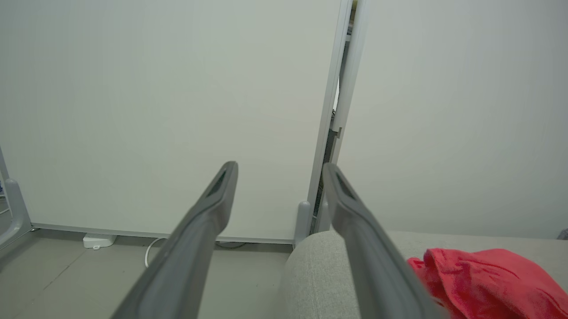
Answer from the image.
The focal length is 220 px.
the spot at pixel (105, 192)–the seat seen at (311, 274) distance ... 28 inches
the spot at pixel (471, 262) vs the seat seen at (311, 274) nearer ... The spot at pixel (471, 262)
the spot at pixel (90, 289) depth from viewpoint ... 24 inches
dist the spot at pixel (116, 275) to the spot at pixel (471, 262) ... 35 inches
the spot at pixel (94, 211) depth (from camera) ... 28 inches
